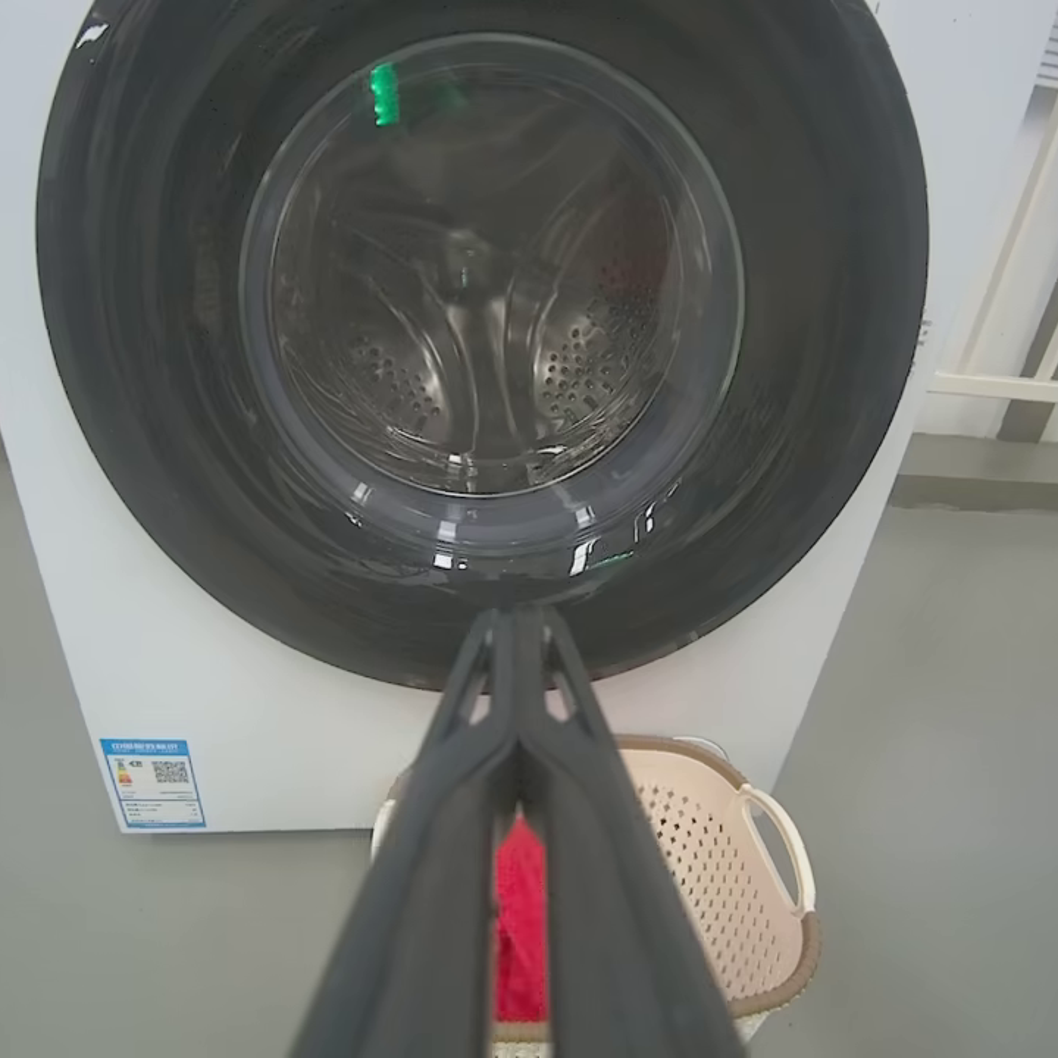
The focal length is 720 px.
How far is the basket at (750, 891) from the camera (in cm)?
54.1
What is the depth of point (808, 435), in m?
0.46
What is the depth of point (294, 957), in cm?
59.8
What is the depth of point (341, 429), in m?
0.51
